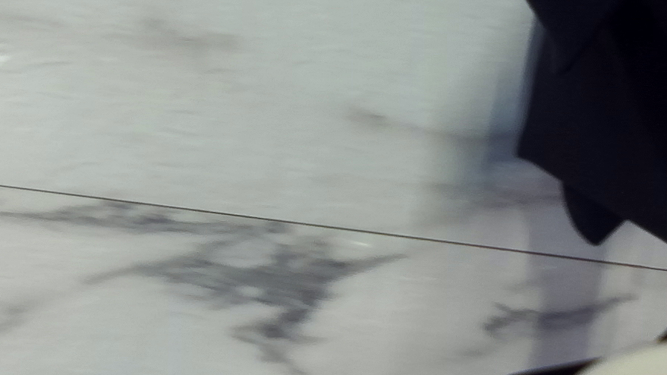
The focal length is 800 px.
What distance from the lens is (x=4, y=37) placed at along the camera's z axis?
9.66 inches

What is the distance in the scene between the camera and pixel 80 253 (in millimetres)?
261

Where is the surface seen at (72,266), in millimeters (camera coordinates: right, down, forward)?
(-80, 24, 261)

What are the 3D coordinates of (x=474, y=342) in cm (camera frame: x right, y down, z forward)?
(5.5, 6.0, 30.6)

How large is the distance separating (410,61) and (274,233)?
3.00 inches

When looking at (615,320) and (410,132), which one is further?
(615,320)

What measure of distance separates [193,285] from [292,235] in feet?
0.118

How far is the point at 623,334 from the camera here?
1.067 feet

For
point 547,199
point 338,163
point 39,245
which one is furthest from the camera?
point 547,199

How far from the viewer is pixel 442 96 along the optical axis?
286mm

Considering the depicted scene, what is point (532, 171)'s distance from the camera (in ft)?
0.988

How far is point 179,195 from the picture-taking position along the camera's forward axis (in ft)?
0.875

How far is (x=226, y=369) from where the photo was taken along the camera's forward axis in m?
0.280

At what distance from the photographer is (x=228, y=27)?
0.262m

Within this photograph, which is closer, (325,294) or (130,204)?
(130,204)

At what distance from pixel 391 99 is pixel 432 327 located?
0.087 meters

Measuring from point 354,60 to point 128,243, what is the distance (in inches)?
3.74

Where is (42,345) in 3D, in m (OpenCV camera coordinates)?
(-0.088, 0.048, 0.263)

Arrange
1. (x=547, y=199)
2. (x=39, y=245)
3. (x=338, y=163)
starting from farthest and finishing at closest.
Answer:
(x=547, y=199) → (x=338, y=163) → (x=39, y=245)

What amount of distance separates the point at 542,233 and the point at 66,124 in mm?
175

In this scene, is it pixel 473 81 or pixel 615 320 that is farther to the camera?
pixel 615 320

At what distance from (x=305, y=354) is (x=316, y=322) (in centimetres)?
1.2

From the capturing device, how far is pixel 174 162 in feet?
0.868
